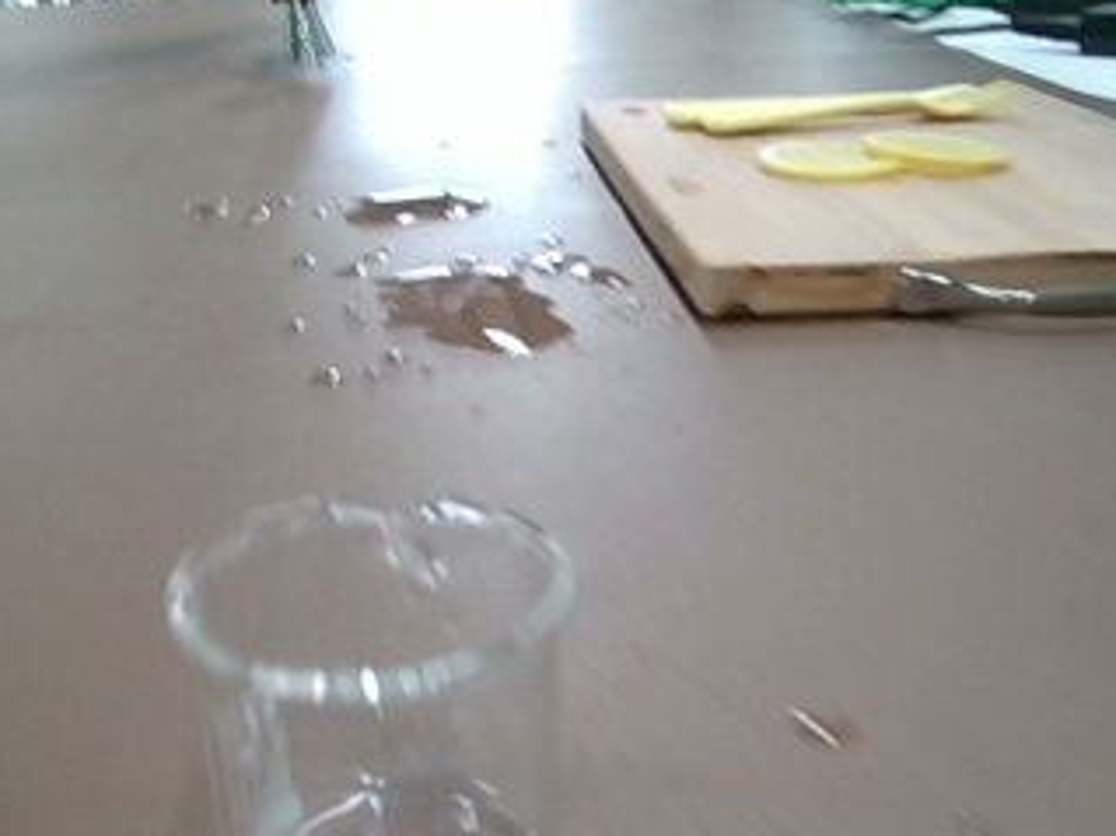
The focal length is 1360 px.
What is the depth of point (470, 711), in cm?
24.3
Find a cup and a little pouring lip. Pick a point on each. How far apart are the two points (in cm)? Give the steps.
Cup: pixel (372, 645), depth ≈ 26.6 cm
Little pouring lip: pixel (285, 680), depth ≈ 24.4 cm
Difference in the image plane ≈ 1.6 cm
Depth difference = 26.6 - 24.4 = 2.2 cm
Distance = sqrt(difference in the image plane^2 + depth difference^2) = sqrt(1.6^2 + 2.2^2) = 2.7 cm
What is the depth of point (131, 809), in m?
0.221
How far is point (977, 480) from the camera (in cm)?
32.2
